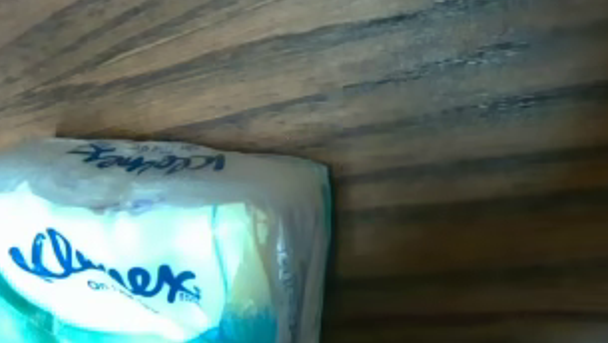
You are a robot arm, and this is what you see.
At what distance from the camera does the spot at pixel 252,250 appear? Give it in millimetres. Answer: Approximately 79 millimetres.
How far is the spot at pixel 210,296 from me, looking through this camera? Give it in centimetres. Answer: Approximately 8.1 centimetres.
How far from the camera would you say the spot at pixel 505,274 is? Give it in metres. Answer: 0.089 metres from the camera.
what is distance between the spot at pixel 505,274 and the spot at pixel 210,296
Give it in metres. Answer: 0.040 metres or so.
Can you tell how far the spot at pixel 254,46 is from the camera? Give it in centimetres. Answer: It's roughly 9.2 centimetres from the lens.
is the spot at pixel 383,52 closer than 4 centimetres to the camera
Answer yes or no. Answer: No
